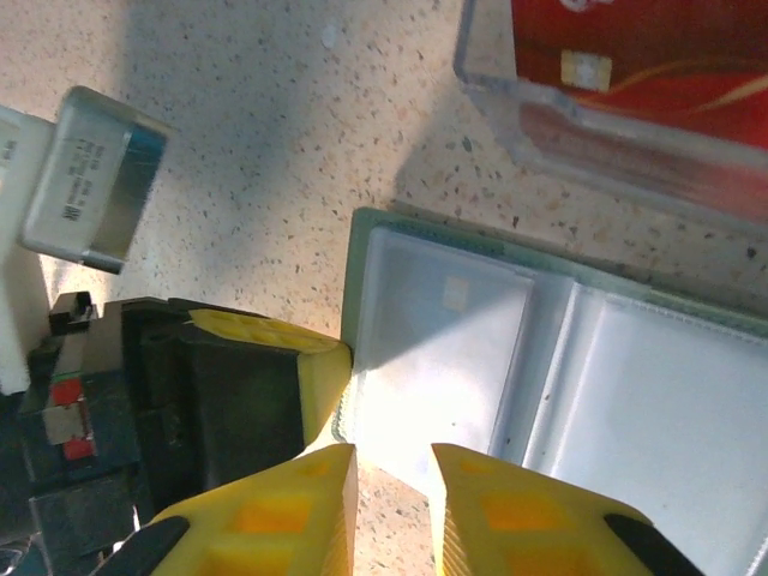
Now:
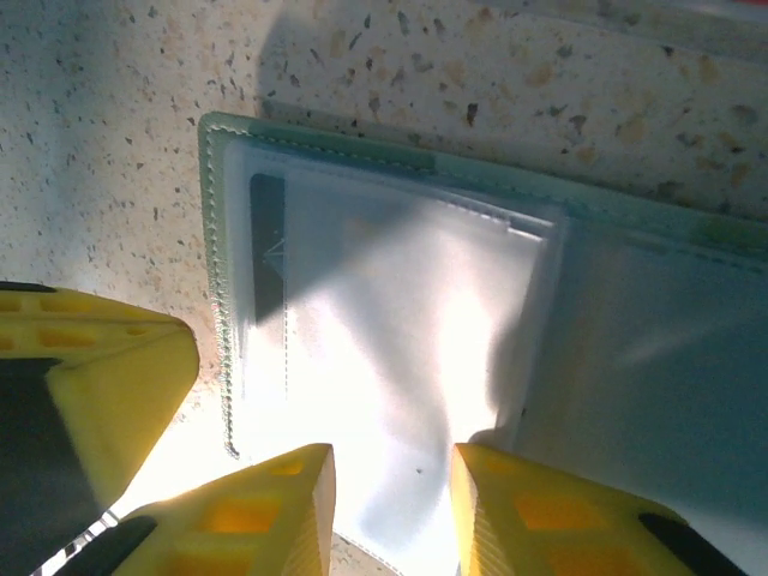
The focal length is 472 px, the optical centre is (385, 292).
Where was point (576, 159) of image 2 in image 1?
[573, 249]
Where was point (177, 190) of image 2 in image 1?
[316, 254]
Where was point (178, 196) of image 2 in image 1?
[317, 258]
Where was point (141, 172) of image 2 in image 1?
[290, 241]
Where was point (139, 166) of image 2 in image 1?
[290, 237]
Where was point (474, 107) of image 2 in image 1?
[517, 218]
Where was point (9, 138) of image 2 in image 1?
[187, 213]
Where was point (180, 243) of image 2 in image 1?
[313, 289]
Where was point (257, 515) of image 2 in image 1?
on the gripper
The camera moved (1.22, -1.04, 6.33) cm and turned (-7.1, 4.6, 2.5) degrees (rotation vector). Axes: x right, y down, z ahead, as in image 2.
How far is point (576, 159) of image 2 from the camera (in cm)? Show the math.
In image 1: (573, 249)
Lens distortion: small
With the camera's turn undone = (573, 249) rotated by (7.1, -4.6, -2.5) degrees = (530, 184)
Shift in x = 530 - 576 = -46 px
Pixels from centre = 530 - 385 = 145 px
Depth = (focal length × move right - pixels from centre × move ahead) / shift = (472 × 1.22 - 145 × 6.33) / (-46) = (575.84 - 917.85) / (-46) = -342.01 / (-46) = 7.4 cm
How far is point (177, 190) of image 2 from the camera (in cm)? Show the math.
In image 1: (316, 254)
Lens distortion: small
With the camera's turn undone = (316, 254) rotated by (7.1, -4.6, -2.5) degrees = (272, 197)
Shift in x = 272 - 177 = 95 px
Pixels from centre = 272 - 385 = -113 px
Depth = (focal length × move right - pixels from centre × move ahead) / shift = (472 × 1.22 - (-113) × 6.33) / 95 = (575.84 - (-715.29)) / 95 = 1291.13 / 95 = 13.6 cm
